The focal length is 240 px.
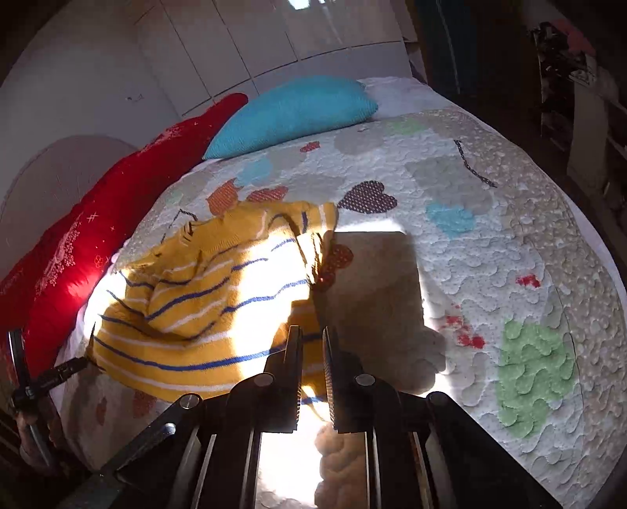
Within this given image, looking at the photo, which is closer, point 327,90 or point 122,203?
point 327,90

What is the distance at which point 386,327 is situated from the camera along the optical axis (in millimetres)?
177

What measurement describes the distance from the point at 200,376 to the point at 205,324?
44 millimetres

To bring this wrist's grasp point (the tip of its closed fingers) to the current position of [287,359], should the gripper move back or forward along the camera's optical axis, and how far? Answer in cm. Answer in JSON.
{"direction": "back", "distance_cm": 3.9}

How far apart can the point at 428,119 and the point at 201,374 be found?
1.787ft

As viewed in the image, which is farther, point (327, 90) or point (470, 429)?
point (327, 90)

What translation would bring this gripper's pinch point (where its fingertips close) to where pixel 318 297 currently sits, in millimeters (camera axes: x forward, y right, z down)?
(88, 7, -11)

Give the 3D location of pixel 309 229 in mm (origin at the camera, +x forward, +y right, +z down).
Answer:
(249, 0, -41)

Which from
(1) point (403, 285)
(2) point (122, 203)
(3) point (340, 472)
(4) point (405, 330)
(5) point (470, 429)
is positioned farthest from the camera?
(2) point (122, 203)

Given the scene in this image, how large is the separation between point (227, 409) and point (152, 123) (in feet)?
7.918

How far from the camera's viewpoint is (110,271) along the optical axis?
0.482 meters

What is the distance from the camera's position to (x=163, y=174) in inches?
24.98

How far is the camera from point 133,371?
180 mm

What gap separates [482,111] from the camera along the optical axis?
5.207 feet

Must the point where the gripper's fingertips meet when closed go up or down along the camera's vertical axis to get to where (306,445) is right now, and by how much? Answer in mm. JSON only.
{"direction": "down", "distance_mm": 90}

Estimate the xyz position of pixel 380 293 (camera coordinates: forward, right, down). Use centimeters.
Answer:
(19.8, 6.1, 2.1)

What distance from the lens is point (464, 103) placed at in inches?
70.11

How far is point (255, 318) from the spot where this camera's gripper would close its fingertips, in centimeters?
5.0

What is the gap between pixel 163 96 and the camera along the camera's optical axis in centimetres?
157.2

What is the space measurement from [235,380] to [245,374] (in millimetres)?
12

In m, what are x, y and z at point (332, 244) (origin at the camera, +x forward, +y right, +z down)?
(0.254, 0.025, -0.026)

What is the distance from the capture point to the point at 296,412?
0.066m

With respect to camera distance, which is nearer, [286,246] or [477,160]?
[286,246]

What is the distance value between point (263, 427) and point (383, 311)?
0.146m

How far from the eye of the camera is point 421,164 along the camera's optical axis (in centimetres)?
28.8

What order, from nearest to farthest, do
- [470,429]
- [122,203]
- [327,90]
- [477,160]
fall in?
[470,429] → [477,160] → [327,90] → [122,203]

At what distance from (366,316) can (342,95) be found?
46.8cm
